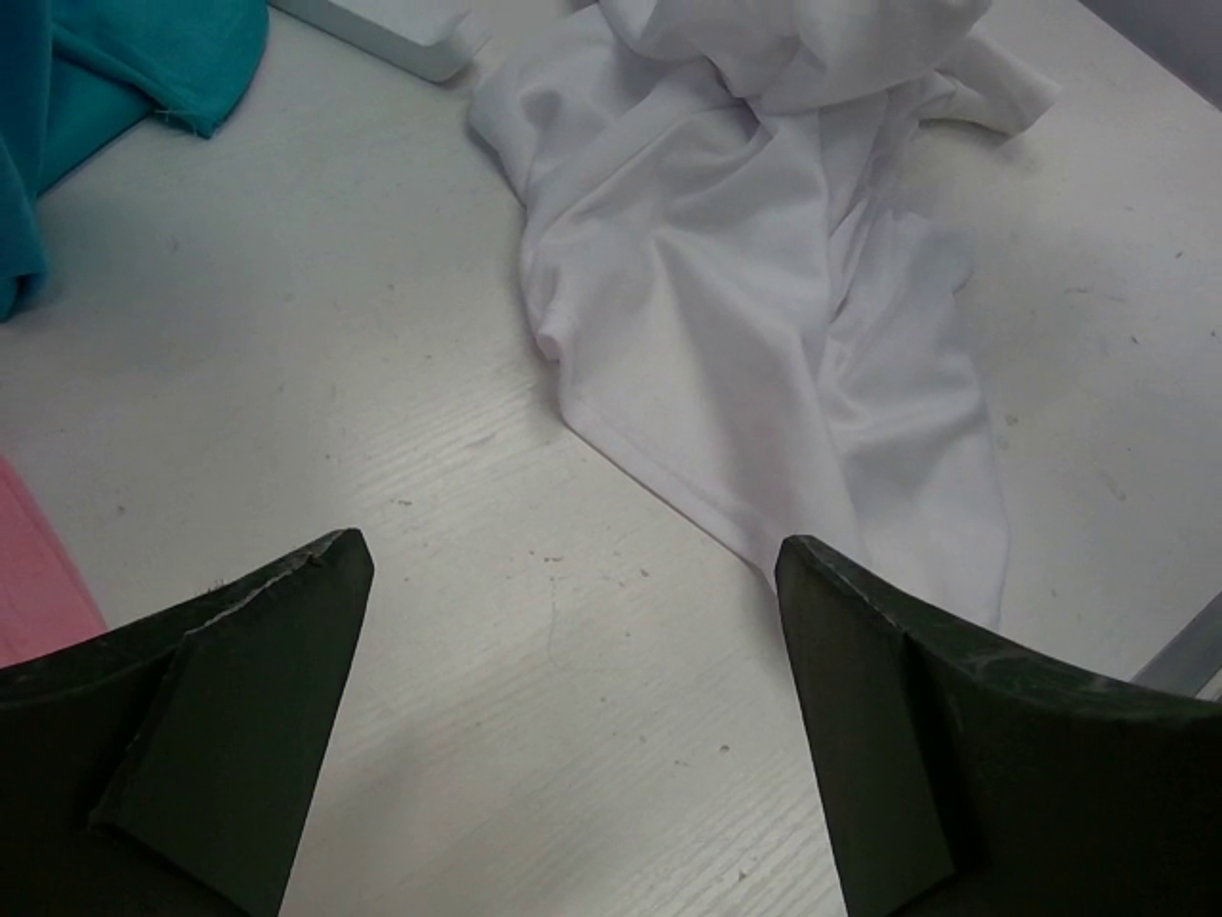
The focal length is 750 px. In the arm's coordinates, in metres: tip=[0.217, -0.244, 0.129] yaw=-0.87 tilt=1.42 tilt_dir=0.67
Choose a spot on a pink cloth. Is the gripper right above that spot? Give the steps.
Pink cloth: pixel (48, 612)
Going straight down, the gripper lands at: (514, 690)
Offset right in the image ≈ -0.148 m
Offset up in the image ≈ 0.016 m
Image right, in the arm's axes = (cos(yaw), sin(yaw)) = (cos(-0.87), sin(-0.87)) = (0.645, -0.764)
Image up, in the arm's axes = (-sin(yaw), cos(yaw)) = (0.764, 0.645)
Move = offset right · image right + offset up · image up = -0.148 · (0.645, -0.764) + 0.016 · (0.764, 0.645) = (-0.083, 0.123) m
New position = tip + move = (0.217, -0.244) + (-0.083, 0.123) = (0.134, -0.121) m
Distance to move = √((-0.083)² + 0.123²) = 0.148 m
Lined up (within 0.02 m)? 0.148 ≥ 0.02, so no
